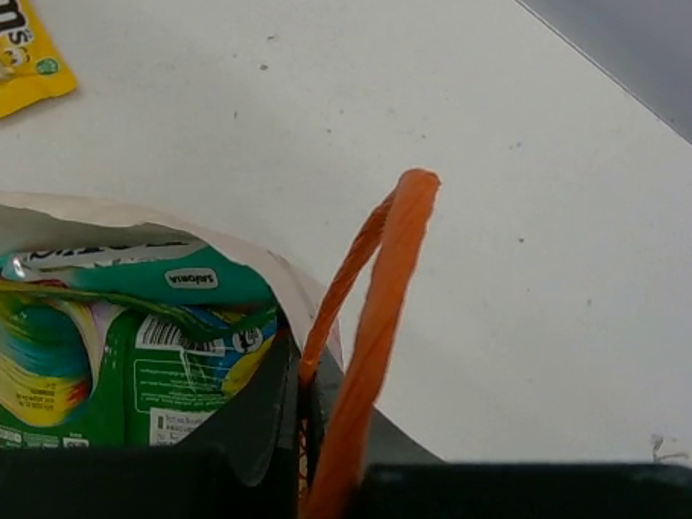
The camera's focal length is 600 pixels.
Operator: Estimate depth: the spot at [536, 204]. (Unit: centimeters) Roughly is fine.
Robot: 50cm.
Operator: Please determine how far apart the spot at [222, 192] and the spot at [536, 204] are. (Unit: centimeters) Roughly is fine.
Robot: 26cm.
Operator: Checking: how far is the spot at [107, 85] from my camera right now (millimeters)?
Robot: 427mm.
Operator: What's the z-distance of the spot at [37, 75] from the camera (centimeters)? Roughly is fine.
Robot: 40cm.
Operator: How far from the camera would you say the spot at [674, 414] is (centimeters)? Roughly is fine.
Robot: 50cm.
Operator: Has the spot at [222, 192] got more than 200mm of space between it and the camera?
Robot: Yes.
